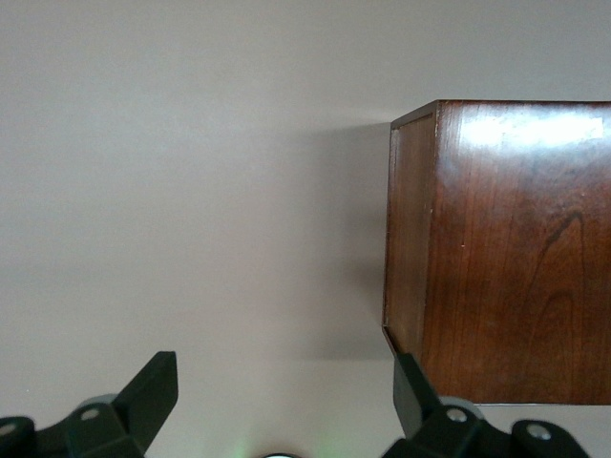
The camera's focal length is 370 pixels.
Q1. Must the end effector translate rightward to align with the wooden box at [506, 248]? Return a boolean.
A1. true

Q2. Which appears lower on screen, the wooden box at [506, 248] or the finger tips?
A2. the finger tips

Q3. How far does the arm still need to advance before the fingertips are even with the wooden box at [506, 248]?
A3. about 23.8 cm

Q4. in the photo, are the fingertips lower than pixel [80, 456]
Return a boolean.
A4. false

